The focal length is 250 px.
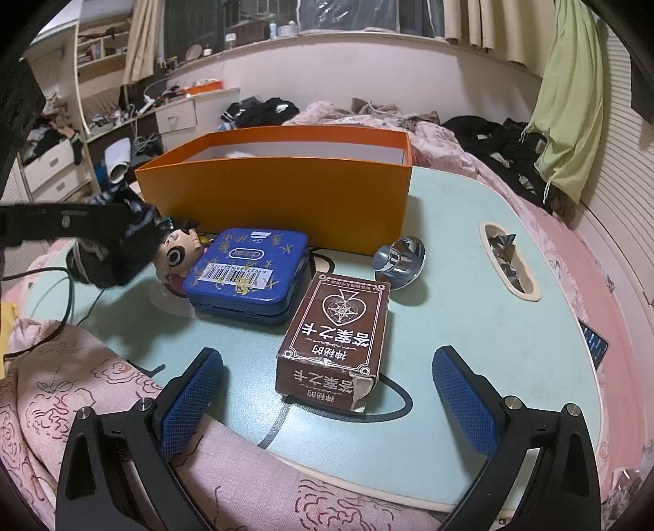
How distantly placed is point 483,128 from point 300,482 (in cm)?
138.8

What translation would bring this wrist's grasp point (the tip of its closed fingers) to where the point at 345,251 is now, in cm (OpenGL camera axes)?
(1.2, 5.6, -4.8)

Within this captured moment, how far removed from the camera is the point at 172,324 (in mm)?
131

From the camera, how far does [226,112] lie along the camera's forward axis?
1184 mm

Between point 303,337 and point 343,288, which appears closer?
point 303,337

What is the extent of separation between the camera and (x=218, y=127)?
121.0 centimetres

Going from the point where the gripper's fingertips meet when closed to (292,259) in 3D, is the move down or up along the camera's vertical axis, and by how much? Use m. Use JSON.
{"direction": "up", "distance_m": 0.047}

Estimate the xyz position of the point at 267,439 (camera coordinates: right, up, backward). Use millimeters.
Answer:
(-24, -67, -87)

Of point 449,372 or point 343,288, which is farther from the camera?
point 343,288

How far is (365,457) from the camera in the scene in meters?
0.081

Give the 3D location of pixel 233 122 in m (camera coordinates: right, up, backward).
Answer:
(-0.540, 0.907, -1.191)

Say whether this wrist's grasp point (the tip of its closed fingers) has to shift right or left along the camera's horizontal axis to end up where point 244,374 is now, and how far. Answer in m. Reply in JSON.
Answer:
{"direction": "left", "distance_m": 0.040}

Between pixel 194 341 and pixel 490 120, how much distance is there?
1.473 m

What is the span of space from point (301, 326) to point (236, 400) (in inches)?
1.83

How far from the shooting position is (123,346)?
0.116m

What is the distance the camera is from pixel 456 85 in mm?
855

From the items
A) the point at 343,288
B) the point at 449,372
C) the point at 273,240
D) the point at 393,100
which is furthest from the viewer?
the point at 393,100

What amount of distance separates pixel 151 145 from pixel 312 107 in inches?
46.16

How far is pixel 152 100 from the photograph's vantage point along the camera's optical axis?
3.751 feet

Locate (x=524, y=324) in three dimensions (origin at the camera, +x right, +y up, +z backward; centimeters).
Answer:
(12.7, -3.0, -12.3)

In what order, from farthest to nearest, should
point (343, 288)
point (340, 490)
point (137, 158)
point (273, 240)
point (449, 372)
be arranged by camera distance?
point (137, 158) > point (273, 240) > point (343, 288) > point (449, 372) > point (340, 490)

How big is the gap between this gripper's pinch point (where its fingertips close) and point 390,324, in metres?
0.036

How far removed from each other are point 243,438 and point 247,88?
1.733m

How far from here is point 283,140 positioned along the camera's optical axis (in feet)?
0.811

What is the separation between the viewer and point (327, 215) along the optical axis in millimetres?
161

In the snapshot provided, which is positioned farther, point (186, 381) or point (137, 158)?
point (137, 158)

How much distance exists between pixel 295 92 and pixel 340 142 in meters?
1.314
